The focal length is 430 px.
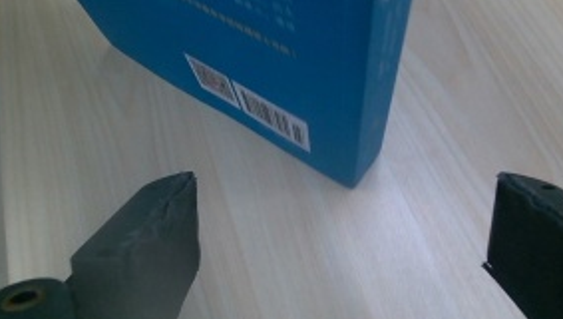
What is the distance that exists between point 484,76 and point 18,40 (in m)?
0.277

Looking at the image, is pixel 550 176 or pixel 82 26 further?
pixel 82 26

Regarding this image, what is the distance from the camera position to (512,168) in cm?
20.6

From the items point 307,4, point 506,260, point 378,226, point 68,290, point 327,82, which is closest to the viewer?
point 68,290

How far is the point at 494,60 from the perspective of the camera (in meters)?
0.234

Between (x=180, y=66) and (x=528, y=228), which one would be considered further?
(x=180, y=66)

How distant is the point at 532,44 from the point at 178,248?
0.767ft

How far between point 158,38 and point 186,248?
0.141 metres

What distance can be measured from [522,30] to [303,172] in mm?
151

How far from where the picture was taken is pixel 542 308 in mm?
78

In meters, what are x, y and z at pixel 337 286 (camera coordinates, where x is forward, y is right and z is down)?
(0.193, 0.025, 0.057)

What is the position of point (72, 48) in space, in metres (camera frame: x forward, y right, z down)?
(0.270, -0.125, -0.066)

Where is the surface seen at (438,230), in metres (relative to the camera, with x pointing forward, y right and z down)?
(0.198, 0.074, 0.033)

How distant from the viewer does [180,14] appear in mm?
172

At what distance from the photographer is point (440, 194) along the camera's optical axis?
0.673 feet

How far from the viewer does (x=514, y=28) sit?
24.2 cm

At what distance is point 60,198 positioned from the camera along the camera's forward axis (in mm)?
227

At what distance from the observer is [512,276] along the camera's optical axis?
8.7 cm

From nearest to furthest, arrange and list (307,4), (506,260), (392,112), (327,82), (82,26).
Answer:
1. (506,260)
2. (307,4)
3. (327,82)
4. (392,112)
5. (82,26)

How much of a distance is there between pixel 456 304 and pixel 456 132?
0.086m

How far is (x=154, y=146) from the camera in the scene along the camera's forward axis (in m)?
0.235

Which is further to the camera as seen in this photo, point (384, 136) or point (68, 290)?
point (384, 136)
